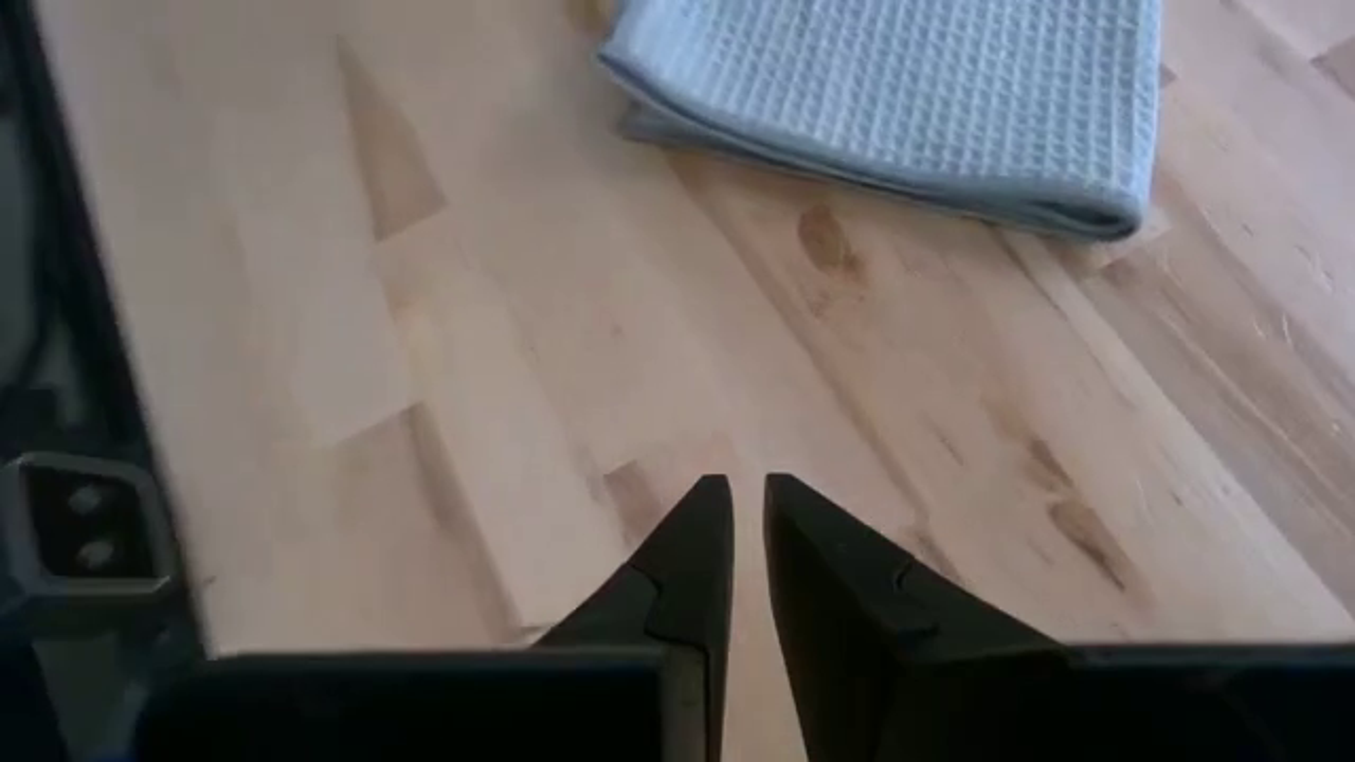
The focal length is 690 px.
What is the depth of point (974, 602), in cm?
6.6
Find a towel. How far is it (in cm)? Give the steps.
Location: (966, 104)
Edges: (625, 119), (1154, 119)
Span in pixels = 1154 - 625 = 529 px
True span ~ 19.2 cm
Distance from the camera = focal length * true span / span in pixels = 690 * 19.2 / 529 = 25.0 cm
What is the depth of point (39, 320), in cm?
27.2
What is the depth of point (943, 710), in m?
0.049
